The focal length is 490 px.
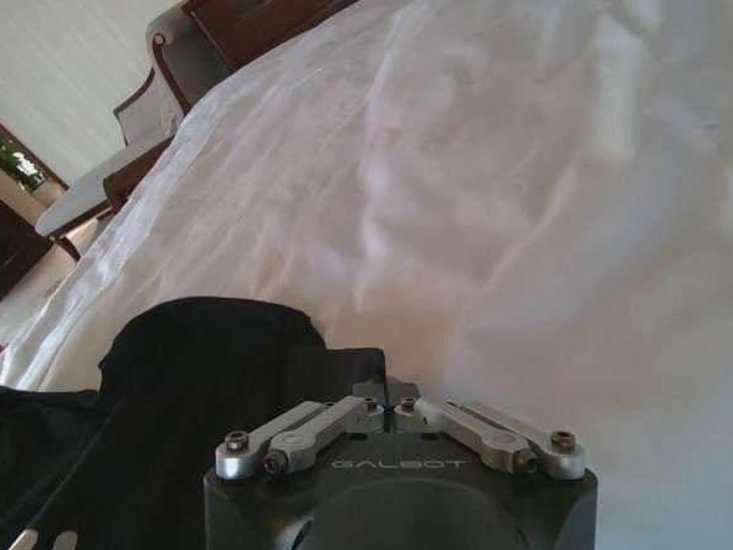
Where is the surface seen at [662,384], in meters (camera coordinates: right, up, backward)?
(0.119, -0.044, -0.196)

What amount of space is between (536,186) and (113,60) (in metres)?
3.81

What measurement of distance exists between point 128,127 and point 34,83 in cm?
74.5

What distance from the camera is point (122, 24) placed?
316.8cm

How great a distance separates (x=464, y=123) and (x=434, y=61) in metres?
0.16

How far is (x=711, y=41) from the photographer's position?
0.33 m

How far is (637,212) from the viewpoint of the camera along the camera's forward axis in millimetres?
265

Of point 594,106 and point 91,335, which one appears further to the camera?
point 91,335

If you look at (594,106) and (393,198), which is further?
(393,198)

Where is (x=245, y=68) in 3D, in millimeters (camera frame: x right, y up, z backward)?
(-326, 555, -1302)

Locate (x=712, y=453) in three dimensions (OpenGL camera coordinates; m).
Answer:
(0.122, -0.063, -0.172)

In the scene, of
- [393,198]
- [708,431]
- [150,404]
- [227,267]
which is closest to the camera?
[708,431]

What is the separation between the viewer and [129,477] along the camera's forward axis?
318 millimetres

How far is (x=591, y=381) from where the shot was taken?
0.21m

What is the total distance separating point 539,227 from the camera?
300 mm

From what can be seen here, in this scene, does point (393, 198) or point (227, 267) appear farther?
point (227, 267)

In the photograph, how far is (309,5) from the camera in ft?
8.43

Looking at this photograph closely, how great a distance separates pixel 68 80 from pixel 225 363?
3.98 metres

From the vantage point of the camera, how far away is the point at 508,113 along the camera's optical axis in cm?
40.9

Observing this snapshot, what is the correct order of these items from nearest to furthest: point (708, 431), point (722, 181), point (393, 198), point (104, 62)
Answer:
point (708, 431), point (722, 181), point (393, 198), point (104, 62)

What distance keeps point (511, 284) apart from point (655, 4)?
29.9 centimetres

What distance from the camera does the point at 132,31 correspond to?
125.73 inches

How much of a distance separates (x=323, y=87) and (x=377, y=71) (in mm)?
129
